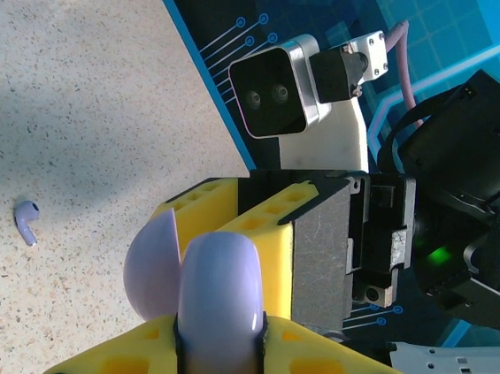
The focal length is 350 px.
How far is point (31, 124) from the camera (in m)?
0.289
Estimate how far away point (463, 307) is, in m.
0.218
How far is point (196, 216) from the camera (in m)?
0.161
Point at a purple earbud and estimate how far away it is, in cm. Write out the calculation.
Pixel: (26, 212)
Edge pixels: (26, 201), (26, 243)
Size in pixels = 243 - 201 = 42 px
True size ~ 3.1 cm
Depth = focal length * true size / size in pixels = 350 * 3.1 / 42 = 25.8 cm
